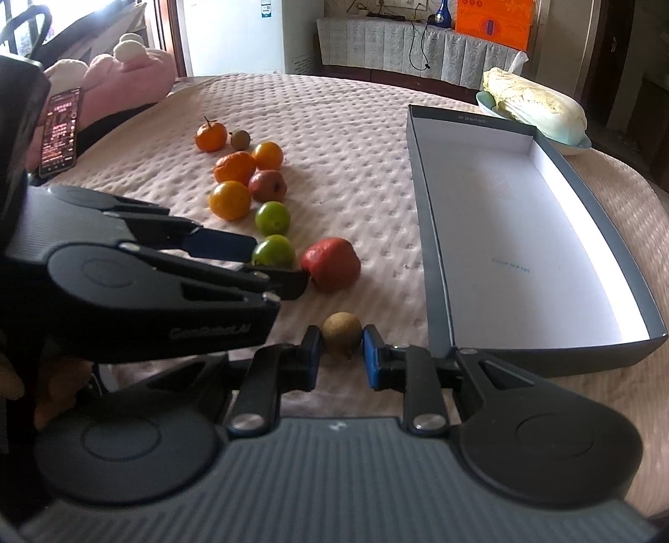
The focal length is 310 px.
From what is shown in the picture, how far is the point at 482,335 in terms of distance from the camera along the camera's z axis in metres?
0.172

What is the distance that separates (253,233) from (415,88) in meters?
1.705

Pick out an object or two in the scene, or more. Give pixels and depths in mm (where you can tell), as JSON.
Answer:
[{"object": "phone", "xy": [61, 125]}, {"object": "grey box", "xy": [435, 267], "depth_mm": 166}, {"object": "small brown fruit", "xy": [342, 334], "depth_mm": 135}, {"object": "pink quilted cover", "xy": [356, 138], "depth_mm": 349}]

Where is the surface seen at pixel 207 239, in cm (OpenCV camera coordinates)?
(-8.0, -1.0, 17.6)

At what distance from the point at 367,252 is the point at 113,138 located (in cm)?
48.4

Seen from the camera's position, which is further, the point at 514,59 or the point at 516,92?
the point at 514,59

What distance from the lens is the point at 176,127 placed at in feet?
1.293

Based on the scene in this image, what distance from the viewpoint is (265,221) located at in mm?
219

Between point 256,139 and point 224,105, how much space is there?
0.165m

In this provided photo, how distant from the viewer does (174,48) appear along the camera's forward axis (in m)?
1.675

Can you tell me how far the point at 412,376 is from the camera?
78 mm

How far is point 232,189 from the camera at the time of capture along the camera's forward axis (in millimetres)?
231

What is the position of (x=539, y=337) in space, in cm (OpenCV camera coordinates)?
(13.1, 5.3, 16.8)

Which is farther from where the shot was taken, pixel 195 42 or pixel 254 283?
pixel 195 42

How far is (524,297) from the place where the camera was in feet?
0.623

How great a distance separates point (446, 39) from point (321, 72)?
0.985 metres

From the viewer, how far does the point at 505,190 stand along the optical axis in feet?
0.909

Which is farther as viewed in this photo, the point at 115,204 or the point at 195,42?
the point at 195,42
